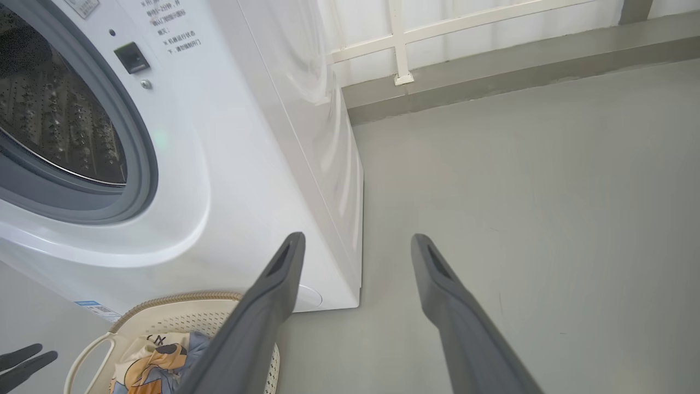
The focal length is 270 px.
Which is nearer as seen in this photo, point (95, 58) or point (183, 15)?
point (183, 15)

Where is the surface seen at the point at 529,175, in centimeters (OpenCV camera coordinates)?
(40.4, -4.8, 60.4)

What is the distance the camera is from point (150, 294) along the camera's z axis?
1.520 feet

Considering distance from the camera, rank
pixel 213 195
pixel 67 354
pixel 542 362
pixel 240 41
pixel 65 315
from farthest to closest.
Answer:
pixel 65 315 → pixel 67 354 → pixel 542 362 → pixel 213 195 → pixel 240 41

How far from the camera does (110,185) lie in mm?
398

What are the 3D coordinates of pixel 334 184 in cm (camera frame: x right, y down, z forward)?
(-2.2, -1.8, 42.3)

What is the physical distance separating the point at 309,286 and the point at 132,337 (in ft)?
1.052

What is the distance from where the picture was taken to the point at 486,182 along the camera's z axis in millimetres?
625

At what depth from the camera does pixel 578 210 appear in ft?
1.654

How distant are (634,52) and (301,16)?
1.029 meters

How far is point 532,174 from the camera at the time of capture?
1.980 ft

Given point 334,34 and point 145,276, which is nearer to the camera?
point 145,276

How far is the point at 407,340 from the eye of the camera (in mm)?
423

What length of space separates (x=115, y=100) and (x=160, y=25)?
3.98 inches

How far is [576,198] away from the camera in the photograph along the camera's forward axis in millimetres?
526

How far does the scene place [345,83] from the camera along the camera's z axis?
3.404 feet

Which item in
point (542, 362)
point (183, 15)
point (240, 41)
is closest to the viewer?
point (183, 15)

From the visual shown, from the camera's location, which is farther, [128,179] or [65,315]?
[65,315]

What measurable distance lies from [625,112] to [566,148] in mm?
224

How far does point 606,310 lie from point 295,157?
0.481 metres

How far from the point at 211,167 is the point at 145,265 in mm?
251

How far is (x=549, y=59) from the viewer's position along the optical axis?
842mm

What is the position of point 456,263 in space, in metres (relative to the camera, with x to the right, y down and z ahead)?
(0.196, 0.122, 0.497)
